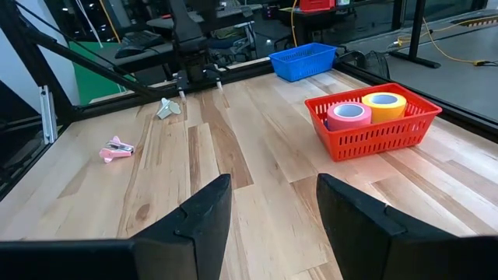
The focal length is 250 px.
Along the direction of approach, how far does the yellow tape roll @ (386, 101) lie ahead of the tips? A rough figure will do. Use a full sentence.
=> The fingertips would draw even with the yellow tape roll @ (386, 101) after a forward move of 27cm.
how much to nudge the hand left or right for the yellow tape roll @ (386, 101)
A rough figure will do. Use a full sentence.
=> Measured left/right from the fingertips, the yellow tape roll @ (386, 101) sits 19cm right.
